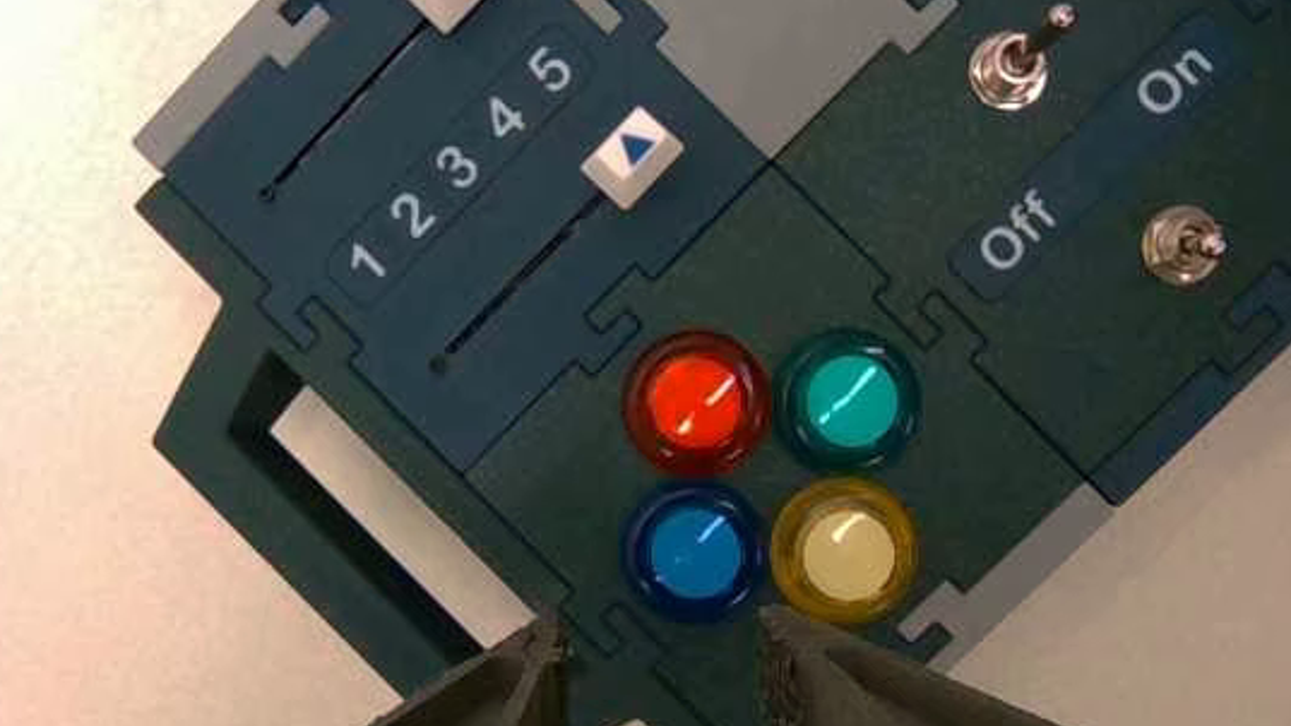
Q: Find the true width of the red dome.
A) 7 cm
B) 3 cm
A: B
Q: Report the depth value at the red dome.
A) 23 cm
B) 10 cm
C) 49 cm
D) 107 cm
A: A
